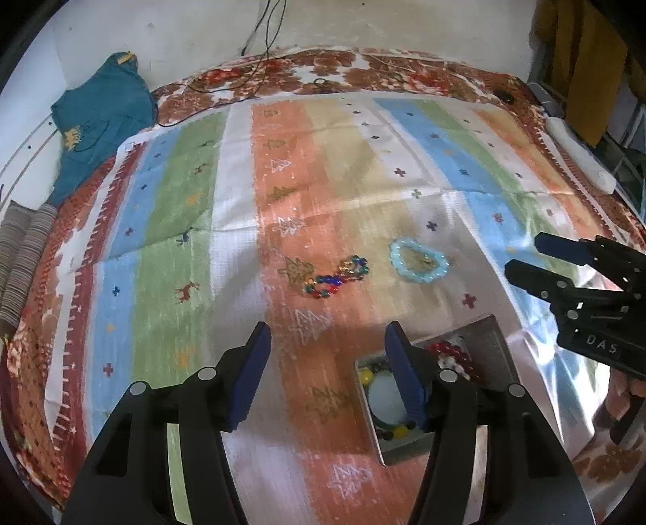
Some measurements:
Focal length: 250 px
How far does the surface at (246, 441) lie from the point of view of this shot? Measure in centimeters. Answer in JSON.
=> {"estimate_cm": 17.7}
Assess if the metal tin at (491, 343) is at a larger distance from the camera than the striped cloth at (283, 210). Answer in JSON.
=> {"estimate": false}
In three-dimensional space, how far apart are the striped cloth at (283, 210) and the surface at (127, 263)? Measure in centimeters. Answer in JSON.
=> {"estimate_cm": 25.0}
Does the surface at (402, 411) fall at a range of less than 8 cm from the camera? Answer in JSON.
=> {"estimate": false}
